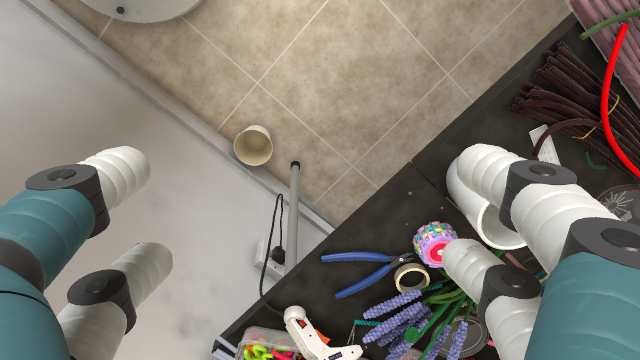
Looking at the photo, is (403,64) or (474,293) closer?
(474,293)

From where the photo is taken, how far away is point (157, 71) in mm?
1118

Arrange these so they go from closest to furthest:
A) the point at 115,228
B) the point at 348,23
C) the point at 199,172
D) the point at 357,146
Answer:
1. the point at 115,228
2. the point at 199,172
3. the point at 348,23
4. the point at 357,146

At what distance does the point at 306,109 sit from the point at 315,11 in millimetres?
276

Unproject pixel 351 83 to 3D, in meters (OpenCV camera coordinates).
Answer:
(0.094, -0.288, 1.154)

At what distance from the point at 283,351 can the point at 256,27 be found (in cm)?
85.6

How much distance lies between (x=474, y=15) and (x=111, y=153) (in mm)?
1180

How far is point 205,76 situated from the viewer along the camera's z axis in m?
1.129

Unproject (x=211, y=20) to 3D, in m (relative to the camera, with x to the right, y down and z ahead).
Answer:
(-0.299, -0.439, 1.065)

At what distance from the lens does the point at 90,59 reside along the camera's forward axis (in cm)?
99.0

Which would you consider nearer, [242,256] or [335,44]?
[242,256]

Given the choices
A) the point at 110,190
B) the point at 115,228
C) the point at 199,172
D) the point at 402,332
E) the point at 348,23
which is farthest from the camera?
the point at 348,23

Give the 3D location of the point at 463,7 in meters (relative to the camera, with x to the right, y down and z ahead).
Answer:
(0.399, -0.480, 1.076)

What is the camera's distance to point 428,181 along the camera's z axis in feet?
1.557

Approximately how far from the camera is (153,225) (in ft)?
2.375

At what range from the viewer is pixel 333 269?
52.5cm

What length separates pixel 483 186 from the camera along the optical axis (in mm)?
115

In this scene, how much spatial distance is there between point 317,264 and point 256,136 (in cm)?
76.0

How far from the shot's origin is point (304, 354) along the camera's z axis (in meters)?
0.523

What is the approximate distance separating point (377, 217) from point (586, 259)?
42.6 centimetres

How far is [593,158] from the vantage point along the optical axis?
1.538ft

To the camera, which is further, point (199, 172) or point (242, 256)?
point (199, 172)

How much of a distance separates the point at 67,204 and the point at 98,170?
1.9 cm
